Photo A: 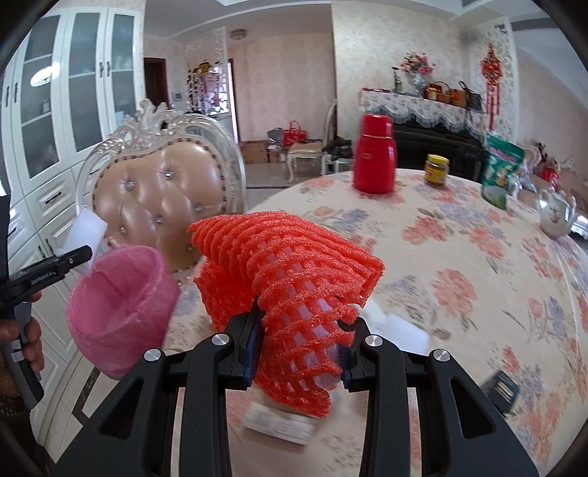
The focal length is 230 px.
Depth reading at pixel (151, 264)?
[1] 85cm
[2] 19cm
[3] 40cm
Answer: 3
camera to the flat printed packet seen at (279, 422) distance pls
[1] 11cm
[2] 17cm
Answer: 2
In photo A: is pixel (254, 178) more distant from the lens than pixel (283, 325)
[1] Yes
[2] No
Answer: 1
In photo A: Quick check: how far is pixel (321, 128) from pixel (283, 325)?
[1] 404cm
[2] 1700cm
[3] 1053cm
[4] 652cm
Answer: 1
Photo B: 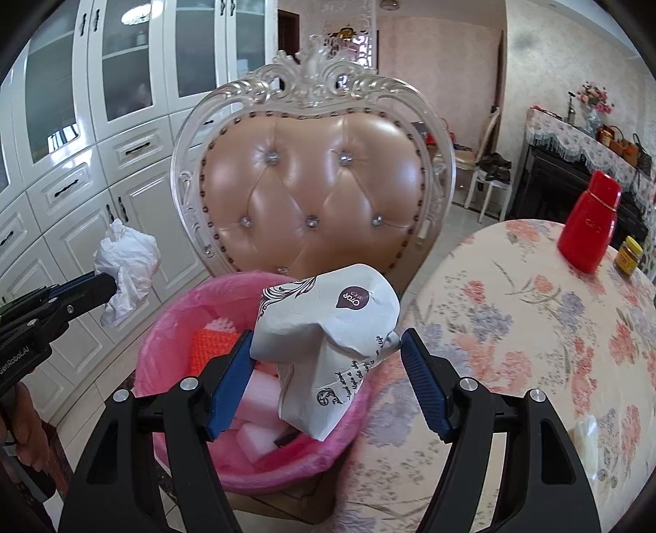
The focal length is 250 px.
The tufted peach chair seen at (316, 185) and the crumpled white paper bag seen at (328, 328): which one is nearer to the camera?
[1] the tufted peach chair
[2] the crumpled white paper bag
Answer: 2
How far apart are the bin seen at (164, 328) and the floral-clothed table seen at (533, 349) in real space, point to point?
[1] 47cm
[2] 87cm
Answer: 1
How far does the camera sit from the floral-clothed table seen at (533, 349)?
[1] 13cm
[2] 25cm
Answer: 2
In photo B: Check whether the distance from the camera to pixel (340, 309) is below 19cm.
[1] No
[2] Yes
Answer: 2
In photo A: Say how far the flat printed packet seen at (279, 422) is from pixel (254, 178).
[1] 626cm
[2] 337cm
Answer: 2
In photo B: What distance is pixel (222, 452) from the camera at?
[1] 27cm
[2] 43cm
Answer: 1
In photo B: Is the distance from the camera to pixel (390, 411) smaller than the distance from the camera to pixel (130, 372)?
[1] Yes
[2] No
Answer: 1
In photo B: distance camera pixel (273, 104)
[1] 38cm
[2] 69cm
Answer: 1
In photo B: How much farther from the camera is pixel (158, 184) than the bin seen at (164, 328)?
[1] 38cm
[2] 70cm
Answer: 2
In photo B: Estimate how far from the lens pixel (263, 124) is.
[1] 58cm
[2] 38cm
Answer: 2
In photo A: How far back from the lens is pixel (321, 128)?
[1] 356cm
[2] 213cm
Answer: 1
